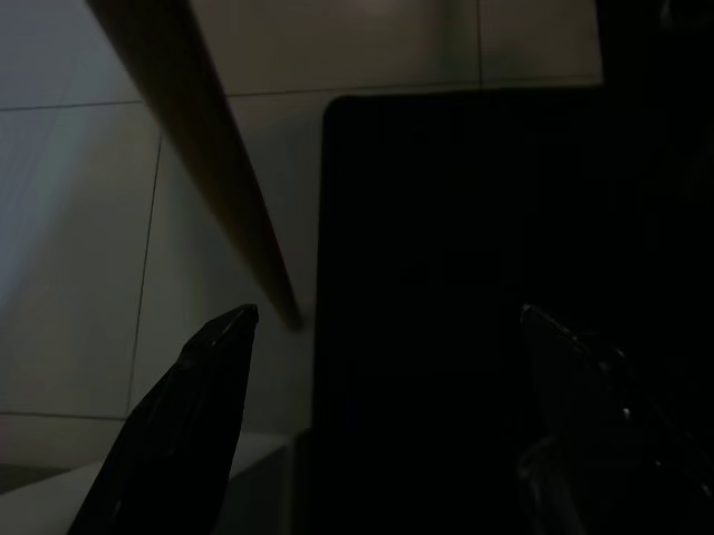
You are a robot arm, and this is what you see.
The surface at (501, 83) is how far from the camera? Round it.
80 centimeters or so.
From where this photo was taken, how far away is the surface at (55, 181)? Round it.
Close to 85 centimeters.
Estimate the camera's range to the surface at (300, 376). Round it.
The surface at (300, 376) sits about 69 centimeters away.
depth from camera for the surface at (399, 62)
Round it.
Depth: 82 centimeters.
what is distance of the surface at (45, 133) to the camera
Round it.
Roughly 88 centimeters from the viewpoint.
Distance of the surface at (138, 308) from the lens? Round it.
I'd say 76 centimeters.
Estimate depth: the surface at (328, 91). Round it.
That's 82 centimeters.
